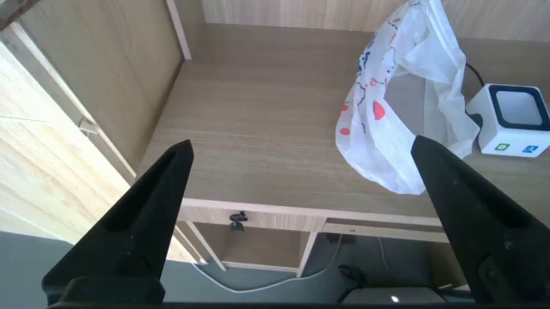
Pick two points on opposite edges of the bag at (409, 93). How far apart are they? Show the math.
True size ≈ 19.4 cm
Opposite edges: (357, 76), (464, 112)
Apparent size = √((464 − 357)² + (112 − 76)²) = 113 px
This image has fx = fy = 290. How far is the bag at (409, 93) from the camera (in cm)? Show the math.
Distance = focal length × true size / apparent size = 290 × 19.4 / 113 = 49.8 cm
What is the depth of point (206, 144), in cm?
48.0
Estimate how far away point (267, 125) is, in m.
0.506
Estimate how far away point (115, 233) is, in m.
0.080
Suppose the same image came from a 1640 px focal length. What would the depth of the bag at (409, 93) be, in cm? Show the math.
Distance = focal length × true size / apparent size = 1640 × 19.4 / 113 = 281.6 cm
